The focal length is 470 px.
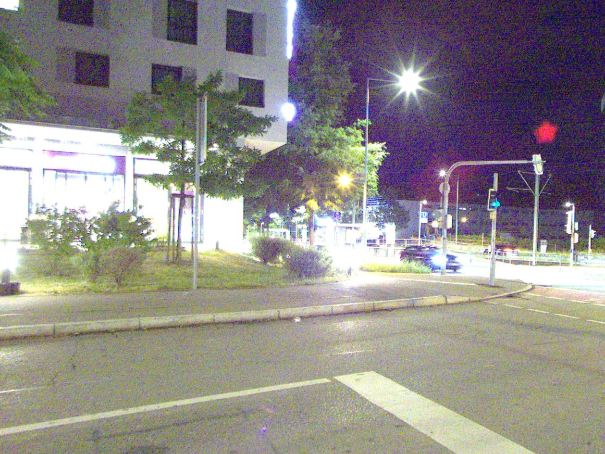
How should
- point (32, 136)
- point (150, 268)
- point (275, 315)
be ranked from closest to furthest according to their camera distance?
point (275, 315)
point (150, 268)
point (32, 136)

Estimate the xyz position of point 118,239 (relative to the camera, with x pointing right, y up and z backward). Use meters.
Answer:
(-4.22, -0.29, -11.29)

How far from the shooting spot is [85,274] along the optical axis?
10.1m

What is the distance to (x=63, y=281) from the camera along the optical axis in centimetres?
954

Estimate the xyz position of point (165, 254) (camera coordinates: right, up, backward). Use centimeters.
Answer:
(-425, -84, -1520)

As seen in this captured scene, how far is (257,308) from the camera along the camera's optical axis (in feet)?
26.0

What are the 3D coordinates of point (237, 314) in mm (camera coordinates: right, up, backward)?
(-1043, -1359, -7722)

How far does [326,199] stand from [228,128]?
16.9 meters

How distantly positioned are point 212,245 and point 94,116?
584cm

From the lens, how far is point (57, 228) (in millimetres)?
11348

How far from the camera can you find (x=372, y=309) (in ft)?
28.7

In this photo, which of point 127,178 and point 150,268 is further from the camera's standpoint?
point 127,178

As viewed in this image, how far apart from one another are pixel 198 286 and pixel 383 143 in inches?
998

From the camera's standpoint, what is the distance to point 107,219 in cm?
1158

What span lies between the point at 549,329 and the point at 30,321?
7.54m

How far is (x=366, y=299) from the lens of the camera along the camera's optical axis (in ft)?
29.9

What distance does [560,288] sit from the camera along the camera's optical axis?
1336 centimetres

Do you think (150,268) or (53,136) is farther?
(53,136)

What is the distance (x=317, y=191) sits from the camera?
3146cm

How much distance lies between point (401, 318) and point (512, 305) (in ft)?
10.9

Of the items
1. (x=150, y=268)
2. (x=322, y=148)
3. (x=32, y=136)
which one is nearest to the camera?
(x=150, y=268)

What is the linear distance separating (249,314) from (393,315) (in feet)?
8.24

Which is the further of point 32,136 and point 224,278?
point 32,136
